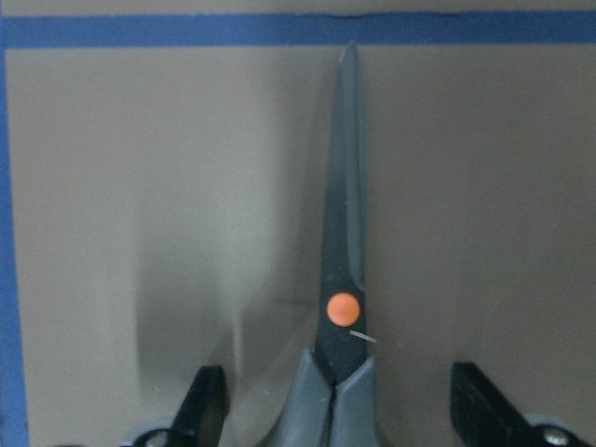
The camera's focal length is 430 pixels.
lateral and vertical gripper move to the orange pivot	right by 0cm, up by 3cm
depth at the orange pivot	14cm
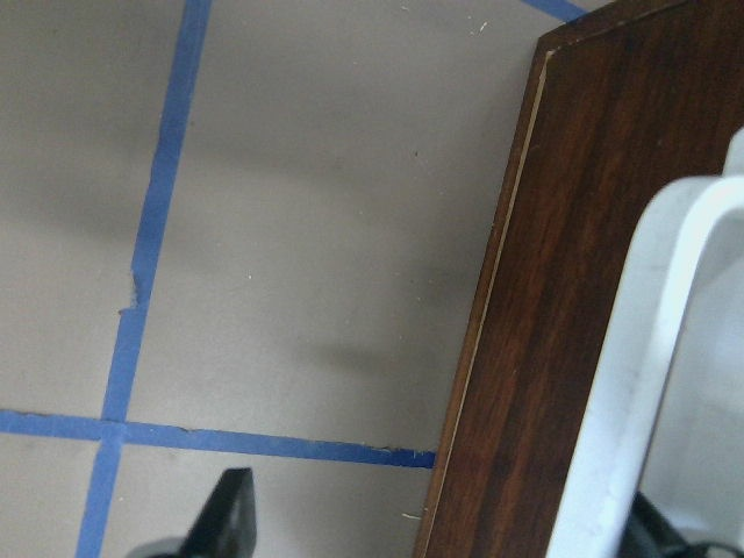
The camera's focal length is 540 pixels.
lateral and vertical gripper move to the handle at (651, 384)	right by 5cm, up by 4cm
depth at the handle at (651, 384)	11cm
